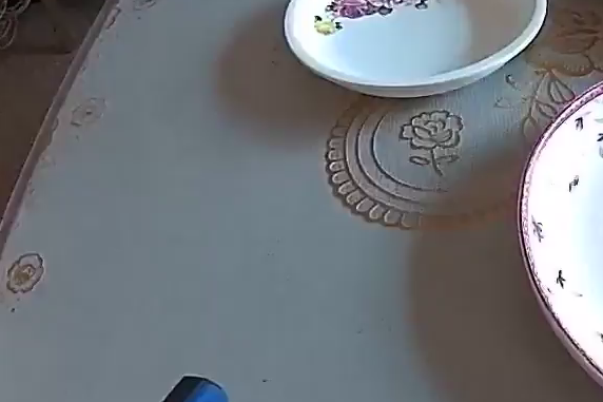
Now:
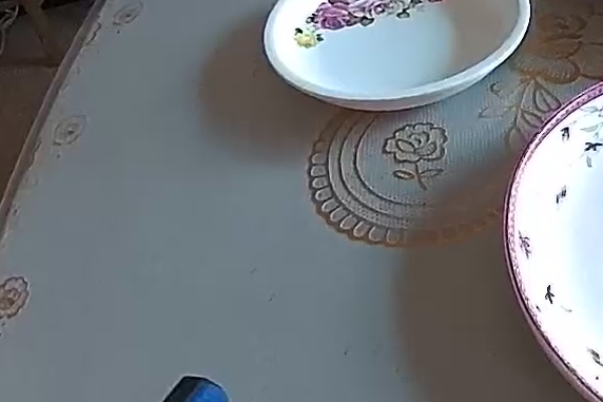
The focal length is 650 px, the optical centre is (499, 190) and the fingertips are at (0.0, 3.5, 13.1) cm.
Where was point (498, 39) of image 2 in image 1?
[514, 31]
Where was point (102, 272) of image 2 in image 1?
[118, 251]
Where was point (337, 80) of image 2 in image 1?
[356, 67]
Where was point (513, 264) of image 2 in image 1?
[526, 248]
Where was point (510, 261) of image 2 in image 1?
[523, 245]
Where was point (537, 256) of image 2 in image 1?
[549, 241]
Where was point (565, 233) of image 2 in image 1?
[577, 220]
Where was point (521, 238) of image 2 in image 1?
[534, 224]
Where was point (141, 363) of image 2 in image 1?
[154, 342]
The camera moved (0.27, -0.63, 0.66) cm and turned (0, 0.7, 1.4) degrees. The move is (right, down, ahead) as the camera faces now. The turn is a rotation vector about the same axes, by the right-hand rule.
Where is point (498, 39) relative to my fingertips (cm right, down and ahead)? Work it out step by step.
Same point in image 1: (514, 31)
Lens distortion: small
Corrected for the turn = (514, 31) rotated by (0, -0.7, -1.4) degrees = (502, 31)
Parallax in y = 31 - 39 = -8 px, too small to triangulate
Depth ≈ 36.6 cm
Right of the camera ≈ -0.1 cm
Down from the camera ≈ -8.7 cm
Offset = (right, down, depth) - fingertips = (-0.1, -8.7, 36.6) - (0.0, 3.5, 13.1) = (-0.1, -12.2, 23.5) cm
Between the fingers? no
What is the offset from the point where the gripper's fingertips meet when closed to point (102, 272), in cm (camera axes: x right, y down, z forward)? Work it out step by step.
Same point in image 1: (118, 251)
Lens distortion: too large to triangulate
Depth ≈ 28.2 cm
Right of the camera ≈ -20.0 cm
Down from the camera ≈ 4.1 cm
Offset = (right, down, depth) - fingertips = (-20.0, 4.1, 28.2) - (0.0, 3.5, 13.1) = (-20.0, 0.6, 15.1) cm
Between the fingers? no
